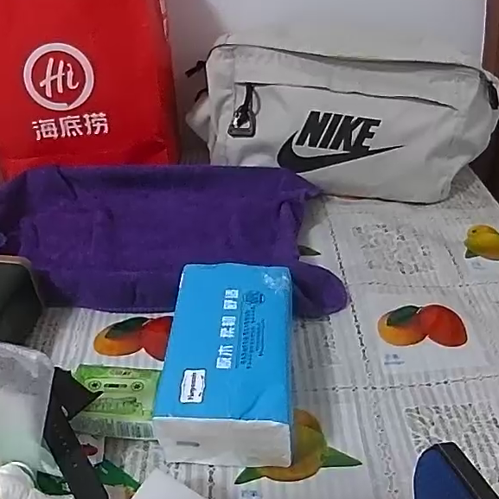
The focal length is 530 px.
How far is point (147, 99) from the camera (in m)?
0.587
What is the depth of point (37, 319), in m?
0.489
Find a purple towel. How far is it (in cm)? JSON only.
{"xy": [108, 239], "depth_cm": 57.1}
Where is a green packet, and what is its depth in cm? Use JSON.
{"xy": [123, 412], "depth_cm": 36.9}
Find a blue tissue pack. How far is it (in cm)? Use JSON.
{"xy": [223, 404], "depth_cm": 33.2}
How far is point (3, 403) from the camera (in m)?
0.319
